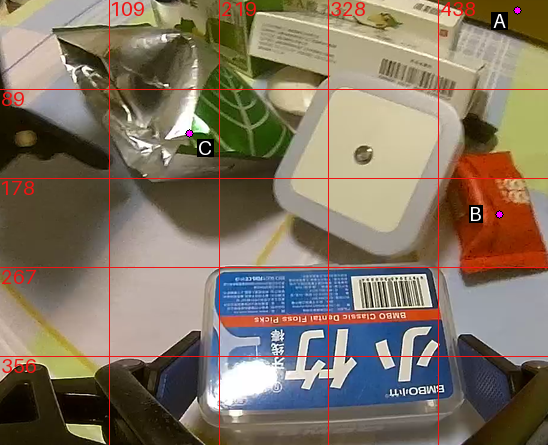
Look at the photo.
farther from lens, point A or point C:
point A
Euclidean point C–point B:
137 mm
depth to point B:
176 mm
